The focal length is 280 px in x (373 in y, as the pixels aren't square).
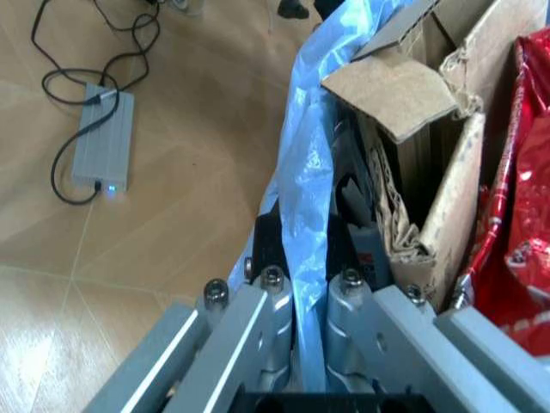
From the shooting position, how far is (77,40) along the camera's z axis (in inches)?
35.27

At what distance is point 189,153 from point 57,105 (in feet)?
1.251

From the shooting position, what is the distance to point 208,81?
108.3 centimetres

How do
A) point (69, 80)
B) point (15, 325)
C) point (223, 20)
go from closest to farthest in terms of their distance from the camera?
point (15, 325)
point (69, 80)
point (223, 20)

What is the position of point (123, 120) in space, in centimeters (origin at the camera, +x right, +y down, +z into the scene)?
(-44.4, -19.9, 82.8)

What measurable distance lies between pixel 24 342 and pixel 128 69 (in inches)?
26.31

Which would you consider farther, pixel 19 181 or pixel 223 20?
pixel 223 20

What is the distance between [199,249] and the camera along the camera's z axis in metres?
0.843

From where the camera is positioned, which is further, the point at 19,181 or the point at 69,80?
the point at 69,80

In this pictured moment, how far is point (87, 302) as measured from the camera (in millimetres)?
679

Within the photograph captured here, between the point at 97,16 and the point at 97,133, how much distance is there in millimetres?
403

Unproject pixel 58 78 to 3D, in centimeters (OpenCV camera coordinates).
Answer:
(-63.7, -29.1, 82.4)

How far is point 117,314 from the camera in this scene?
69.7 centimetres

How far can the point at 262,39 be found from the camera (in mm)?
1316

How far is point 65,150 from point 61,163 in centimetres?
3.3

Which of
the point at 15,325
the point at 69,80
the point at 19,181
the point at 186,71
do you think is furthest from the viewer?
the point at 186,71

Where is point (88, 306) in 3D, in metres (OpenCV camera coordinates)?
(-0.448, 0.181, 0.677)

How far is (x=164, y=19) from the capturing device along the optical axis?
1089 mm

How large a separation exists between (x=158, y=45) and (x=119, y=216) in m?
0.541

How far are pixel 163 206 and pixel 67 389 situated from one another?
0.403 metres

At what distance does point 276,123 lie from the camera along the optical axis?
3.811 ft

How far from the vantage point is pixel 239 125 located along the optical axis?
1074 millimetres

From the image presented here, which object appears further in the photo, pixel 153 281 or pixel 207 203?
pixel 207 203
